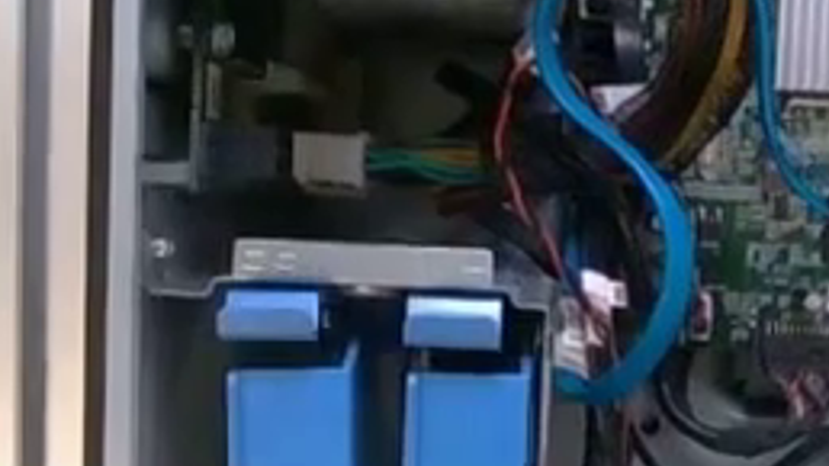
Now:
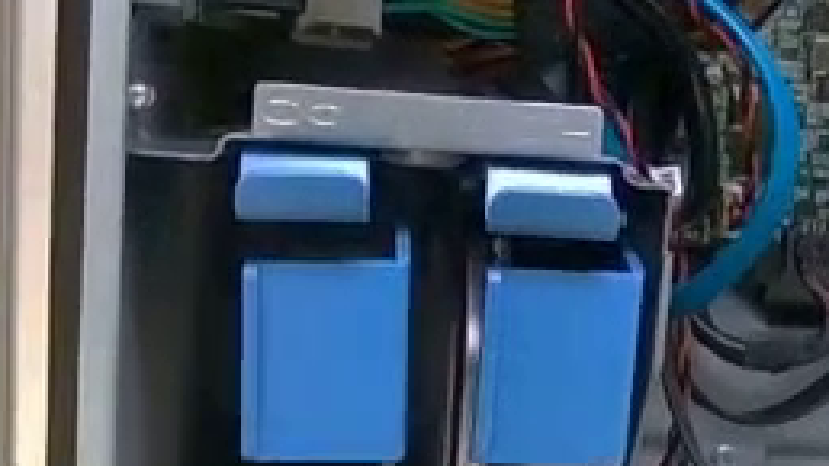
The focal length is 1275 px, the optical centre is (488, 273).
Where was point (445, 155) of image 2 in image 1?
[382, 288]
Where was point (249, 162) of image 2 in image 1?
[232, 297]
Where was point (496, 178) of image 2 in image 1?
[413, 305]
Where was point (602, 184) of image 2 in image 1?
[493, 307]
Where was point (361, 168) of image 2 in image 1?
[312, 300]
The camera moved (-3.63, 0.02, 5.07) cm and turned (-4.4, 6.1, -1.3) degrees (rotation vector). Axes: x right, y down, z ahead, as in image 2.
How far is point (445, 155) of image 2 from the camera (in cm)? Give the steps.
In image 1: (382, 288)
Lens distortion: small
With the camera's turn undone = (382, 288) rotated by (4.4, -6.1, 1.3) degrees = (244, 185)
Parallax in x = 244 - 445 = -201 px
Pixels from centre = 244 - 488 = -244 px
Depth = (focal length × move right - pixels from centre × move ahead) / parallax = (1275 × (-3.63) - (-244) × 5.07) / (-201) = (-4628.25 - (-1237.08)) / (-201) = -3391.17 / (-201) = 16.9 cm
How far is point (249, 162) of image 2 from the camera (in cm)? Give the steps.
In image 1: (232, 297)
Lens distortion: small
With the camera's turn undone = (232, 297) rotated by (4.4, -6.1, 1.3) degrees = (87, 191)
Parallax in x = 87 - 249 = -162 px
Pixels from centre = 87 - 488 = -401 px
Depth = (focal length × move right - pixels from centre × move ahead) / parallax = (1275 × (-3.63) - (-401) × 5.07) / (-162) = (-4628.25 - (-2033.07)) / (-162) = -2595.18 / (-162) = 16.0 cm
